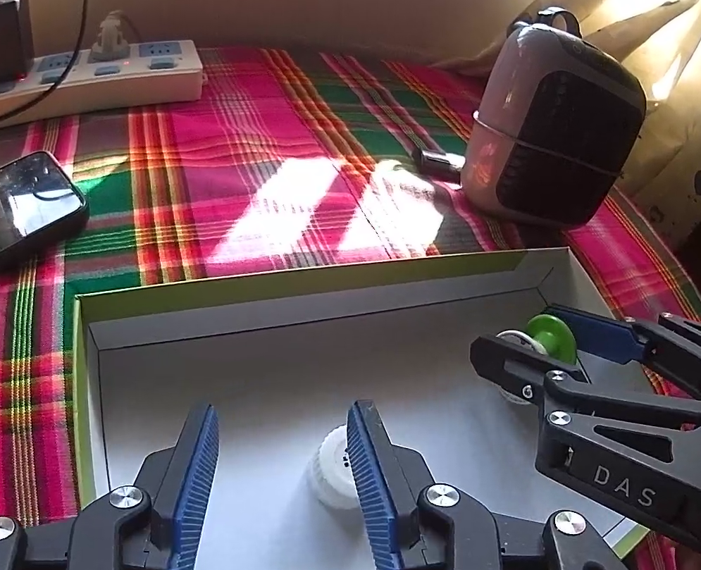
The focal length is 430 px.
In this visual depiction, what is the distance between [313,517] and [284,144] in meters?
0.226

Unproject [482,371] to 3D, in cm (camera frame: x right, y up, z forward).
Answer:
(5.7, -3.6, 17.7)

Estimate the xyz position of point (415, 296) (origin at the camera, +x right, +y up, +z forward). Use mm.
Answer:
(30, -5, 202)

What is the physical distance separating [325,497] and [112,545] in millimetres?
90

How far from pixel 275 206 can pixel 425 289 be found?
9.2 cm

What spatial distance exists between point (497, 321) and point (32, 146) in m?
0.304

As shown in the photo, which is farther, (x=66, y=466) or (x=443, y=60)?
(x=443, y=60)

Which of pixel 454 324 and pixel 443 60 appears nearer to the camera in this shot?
pixel 454 324

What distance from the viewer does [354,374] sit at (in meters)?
0.176

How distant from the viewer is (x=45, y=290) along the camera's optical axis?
15.8 centimetres

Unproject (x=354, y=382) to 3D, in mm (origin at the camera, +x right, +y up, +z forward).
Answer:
(2, -40, 174)

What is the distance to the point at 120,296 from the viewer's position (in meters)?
0.131

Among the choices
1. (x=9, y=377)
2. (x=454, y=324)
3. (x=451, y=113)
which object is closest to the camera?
(x=9, y=377)

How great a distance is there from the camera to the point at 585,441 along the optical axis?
0.338ft

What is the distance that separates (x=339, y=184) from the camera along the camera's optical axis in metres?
0.260

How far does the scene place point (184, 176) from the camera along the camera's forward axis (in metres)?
0.225

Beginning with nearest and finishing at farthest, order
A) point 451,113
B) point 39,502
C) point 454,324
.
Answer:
point 39,502 → point 454,324 → point 451,113

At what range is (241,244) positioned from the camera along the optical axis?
206 mm

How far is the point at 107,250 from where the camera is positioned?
0.594 ft

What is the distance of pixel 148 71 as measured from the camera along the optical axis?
25.6 centimetres

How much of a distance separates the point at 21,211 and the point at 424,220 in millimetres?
227

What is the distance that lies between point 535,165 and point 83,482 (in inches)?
10.75
